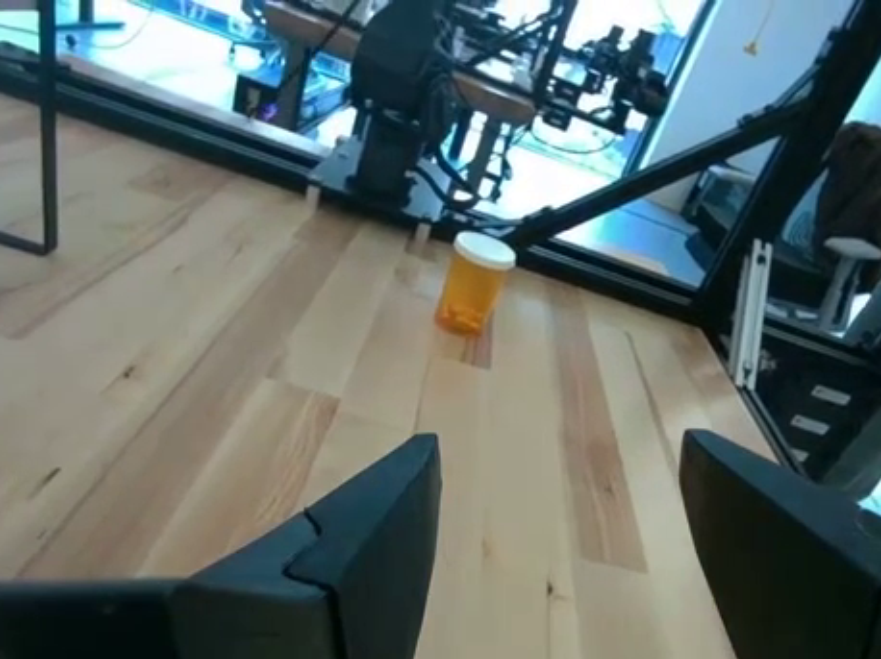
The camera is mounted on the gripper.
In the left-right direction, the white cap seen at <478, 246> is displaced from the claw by 29 millimeters left.
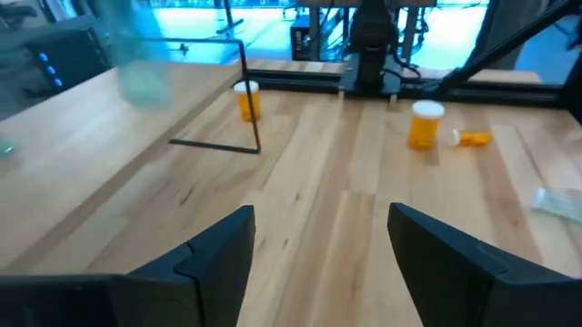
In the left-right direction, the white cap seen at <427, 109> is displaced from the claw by 190 millimeters right.
